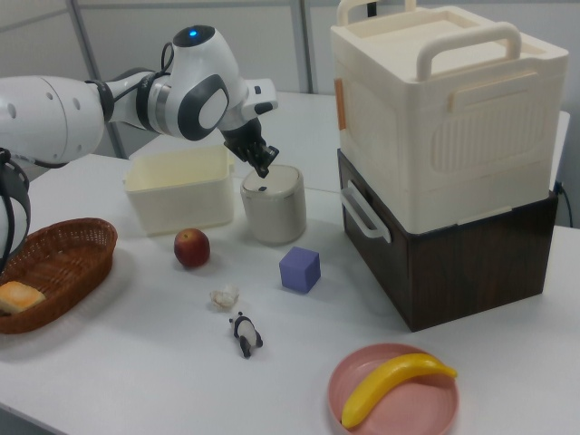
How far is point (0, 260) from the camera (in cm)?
57.0
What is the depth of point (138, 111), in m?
0.88
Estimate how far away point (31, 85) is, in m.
0.63
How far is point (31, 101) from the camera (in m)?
0.62
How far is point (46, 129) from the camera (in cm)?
63.1
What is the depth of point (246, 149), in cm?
105.2
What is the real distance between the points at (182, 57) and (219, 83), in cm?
6.9
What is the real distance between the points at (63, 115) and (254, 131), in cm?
41.8
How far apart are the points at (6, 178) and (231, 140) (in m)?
0.49
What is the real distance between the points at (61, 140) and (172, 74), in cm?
25.7
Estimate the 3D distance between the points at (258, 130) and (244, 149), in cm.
6.8
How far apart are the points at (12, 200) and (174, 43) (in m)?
0.41
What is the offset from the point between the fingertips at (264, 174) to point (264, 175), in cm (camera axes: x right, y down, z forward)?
0.1, 0.3, -1.3
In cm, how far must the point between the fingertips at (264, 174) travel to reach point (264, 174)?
1.6
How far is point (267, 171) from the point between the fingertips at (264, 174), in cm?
1.7
